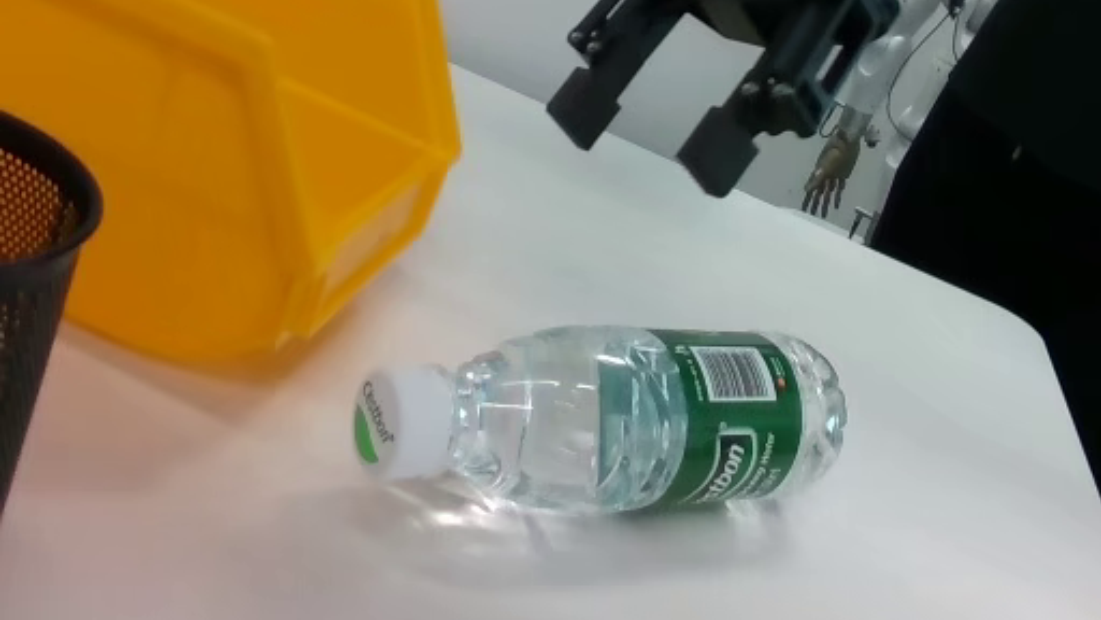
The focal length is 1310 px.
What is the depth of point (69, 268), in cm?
26.8
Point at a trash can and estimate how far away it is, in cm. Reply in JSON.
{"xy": [50, 196], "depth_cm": 30.1}
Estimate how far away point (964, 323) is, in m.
0.751
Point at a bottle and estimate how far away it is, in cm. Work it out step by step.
Location: (570, 418)
Opposite edges: (601, 328), (601, 511)
Size in pixels = 511 - 328 = 183 px
Actual size ~ 5.7 cm
Distance = focal length * actual size / size in pixels = 1310 * 5.7 / 183 = 40.8 cm
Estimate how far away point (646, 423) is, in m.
0.412
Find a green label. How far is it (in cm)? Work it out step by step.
Location: (742, 397)
Opposite edges: (727, 333), (729, 497)
Size in pixels = sqrt((729 - 727)**2 + (497 - 333)**2) = 164 px
Actual size ~ 5.4 cm
Distance = focal length * actual size / size in pixels = 1310 * 5.4 / 164 = 43.1 cm
